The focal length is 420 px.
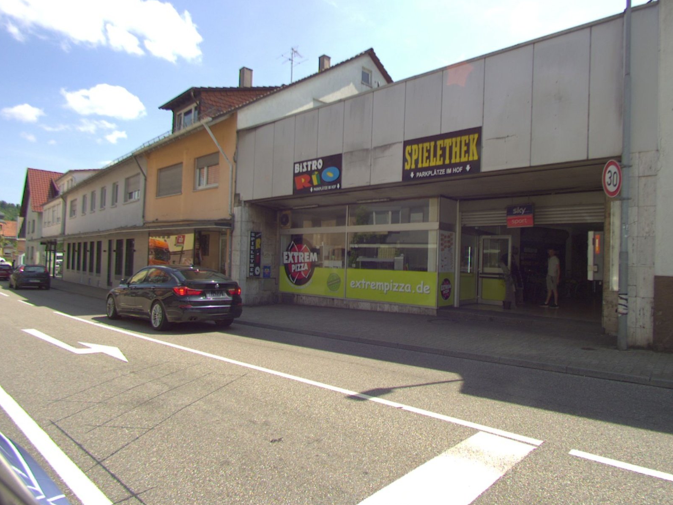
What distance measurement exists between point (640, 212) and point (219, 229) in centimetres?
1484

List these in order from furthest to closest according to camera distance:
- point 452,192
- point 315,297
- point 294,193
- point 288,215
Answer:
point 288,215, point 315,297, point 294,193, point 452,192

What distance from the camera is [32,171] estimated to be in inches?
1973

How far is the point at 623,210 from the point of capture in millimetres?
7276

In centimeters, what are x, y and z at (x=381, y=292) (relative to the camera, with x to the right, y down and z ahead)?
(135, 115, 1238)

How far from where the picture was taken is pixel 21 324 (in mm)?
10669

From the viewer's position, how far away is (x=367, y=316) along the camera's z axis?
1191cm

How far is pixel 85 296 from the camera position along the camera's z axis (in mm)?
21769

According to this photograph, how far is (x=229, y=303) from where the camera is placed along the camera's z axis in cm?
954

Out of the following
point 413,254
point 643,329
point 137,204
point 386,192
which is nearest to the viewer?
point 643,329

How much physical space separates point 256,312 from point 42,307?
10.5 meters

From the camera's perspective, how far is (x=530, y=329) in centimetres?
901

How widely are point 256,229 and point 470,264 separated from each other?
7956mm

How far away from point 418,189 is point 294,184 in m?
4.04

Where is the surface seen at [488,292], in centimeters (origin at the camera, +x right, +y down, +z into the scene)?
(480, 122, 1304)

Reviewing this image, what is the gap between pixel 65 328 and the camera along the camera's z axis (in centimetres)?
1010

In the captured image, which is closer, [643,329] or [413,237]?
[643,329]

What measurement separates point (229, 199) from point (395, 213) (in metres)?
5.97

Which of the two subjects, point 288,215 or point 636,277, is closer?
point 636,277

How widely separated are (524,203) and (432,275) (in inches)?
117

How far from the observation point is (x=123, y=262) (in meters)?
22.8

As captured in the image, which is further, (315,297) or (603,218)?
(315,297)

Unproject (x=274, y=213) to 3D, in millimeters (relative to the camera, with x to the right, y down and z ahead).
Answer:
(-2262, -1389, 15759)
